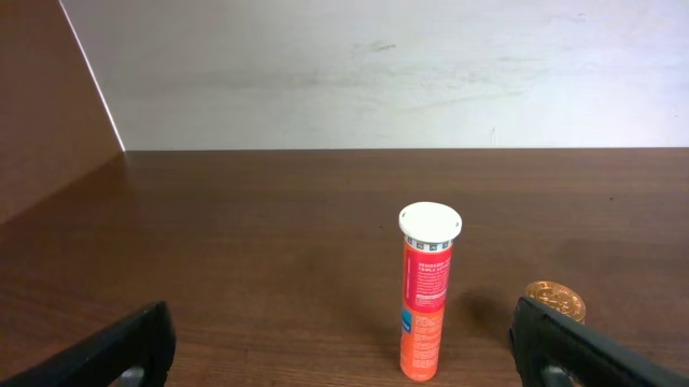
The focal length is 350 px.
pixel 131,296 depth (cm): 35.0
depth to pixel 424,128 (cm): 60.0
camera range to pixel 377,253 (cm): 38.3
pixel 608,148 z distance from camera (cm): 56.7
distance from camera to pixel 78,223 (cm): 48.0
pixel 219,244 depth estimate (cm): 41.6
